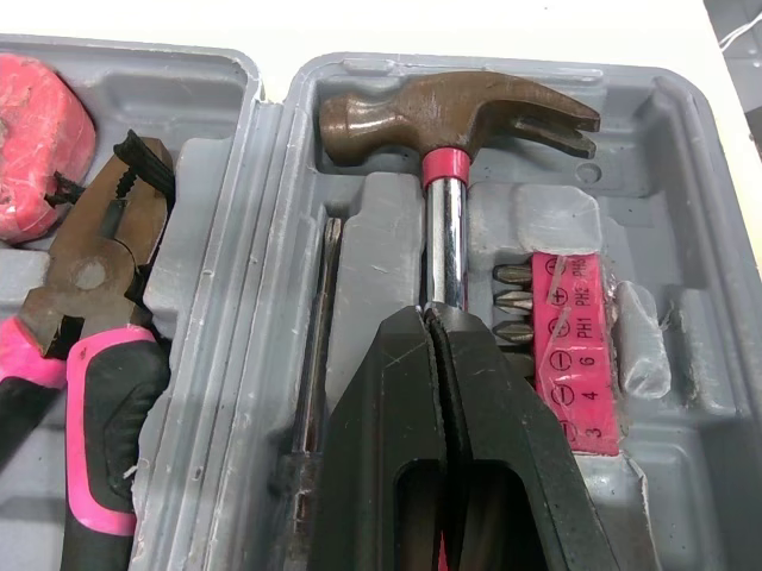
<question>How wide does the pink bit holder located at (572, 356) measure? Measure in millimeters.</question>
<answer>Probably around 17 mm.</answer>
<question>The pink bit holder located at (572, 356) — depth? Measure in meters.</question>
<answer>Approximately 0.103 m.</answer>
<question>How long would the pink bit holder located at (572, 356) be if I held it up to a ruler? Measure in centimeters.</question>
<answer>4.5 cm or so.</answer>
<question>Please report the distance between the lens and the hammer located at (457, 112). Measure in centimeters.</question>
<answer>I'd say 12.8 cm.</answer>
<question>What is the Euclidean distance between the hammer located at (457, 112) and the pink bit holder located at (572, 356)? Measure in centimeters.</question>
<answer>I'd say 7.1 cm.</answer>
